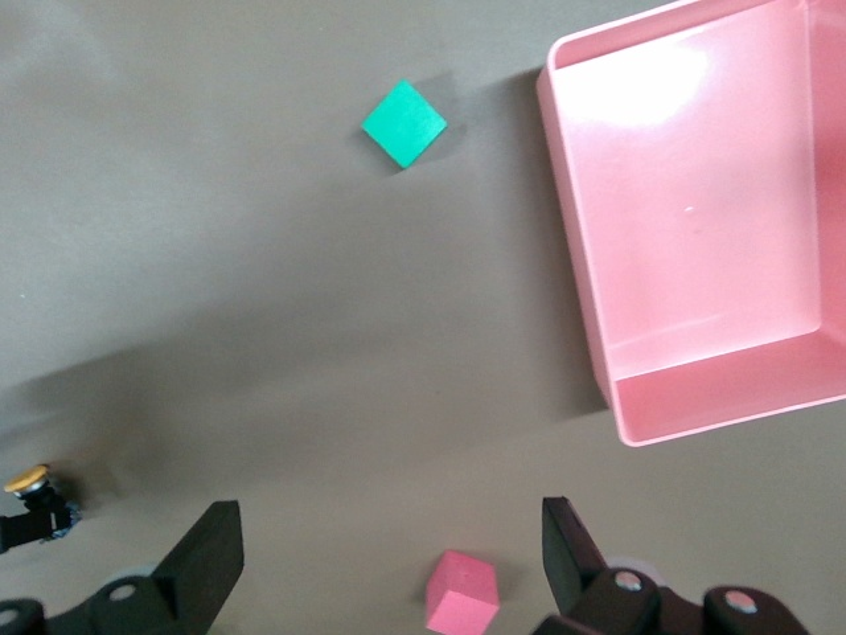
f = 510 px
Planning a pinch grasp: is the green cube located at (403,125) narrower than the 3 centimeters finger gap? True or false?
false
Give an estimate of the distance between the pink cube located at (463,598) and the pink tray located at (694,113). Use centimeters. Tell me briefly.
I'd say 51.9 centimeters.
From where this photo was taken, how far away is the pink tray? Use centimeters. Tell me briefly.
Close to 43.4 centimeters.
